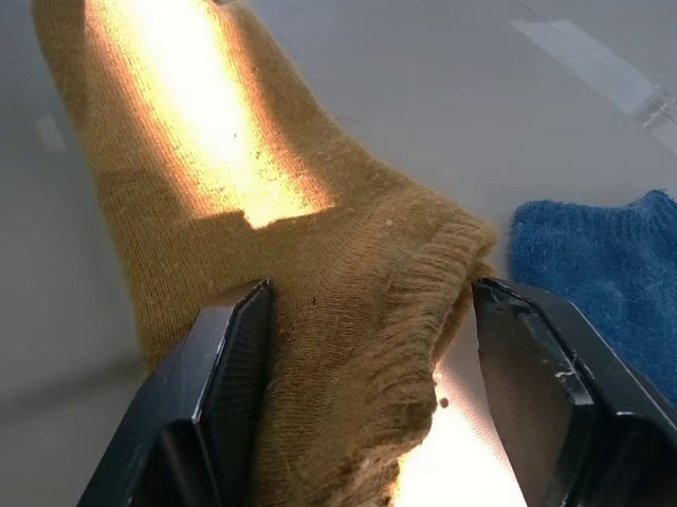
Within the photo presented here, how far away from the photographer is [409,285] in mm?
92

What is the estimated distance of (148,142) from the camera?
0.121 meters

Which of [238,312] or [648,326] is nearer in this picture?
[238,312]

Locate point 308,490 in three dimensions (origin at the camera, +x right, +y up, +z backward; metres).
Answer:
(-0.004, -0.040, -0.070)

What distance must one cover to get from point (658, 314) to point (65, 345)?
0.551 ft

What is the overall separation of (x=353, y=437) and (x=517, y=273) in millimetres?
86

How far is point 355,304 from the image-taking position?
0.310 feet

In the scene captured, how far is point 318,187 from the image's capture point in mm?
122

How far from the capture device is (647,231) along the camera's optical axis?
0.140 meters

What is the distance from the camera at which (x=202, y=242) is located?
109 millimetres

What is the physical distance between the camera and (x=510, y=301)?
0.077 m

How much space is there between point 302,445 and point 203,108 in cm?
10.5

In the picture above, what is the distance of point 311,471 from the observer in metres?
0.072

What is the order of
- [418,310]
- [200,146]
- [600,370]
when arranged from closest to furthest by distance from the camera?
1. [600,370]
2. [418,310]
3. [200,146]

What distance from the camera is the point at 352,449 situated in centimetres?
7.1

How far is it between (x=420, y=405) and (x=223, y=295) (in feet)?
0.152

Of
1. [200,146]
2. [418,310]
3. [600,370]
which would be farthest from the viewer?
[200,146]

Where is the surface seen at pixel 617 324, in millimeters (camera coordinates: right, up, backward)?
(87, -22, -127)

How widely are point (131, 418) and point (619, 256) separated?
14.7 cm

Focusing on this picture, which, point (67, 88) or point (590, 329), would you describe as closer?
point (590, 329)

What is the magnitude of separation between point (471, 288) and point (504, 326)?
0.019 meters

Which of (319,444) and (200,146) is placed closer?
(319,444)

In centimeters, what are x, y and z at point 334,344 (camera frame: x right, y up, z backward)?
(0.0, -2.0, -9.2)
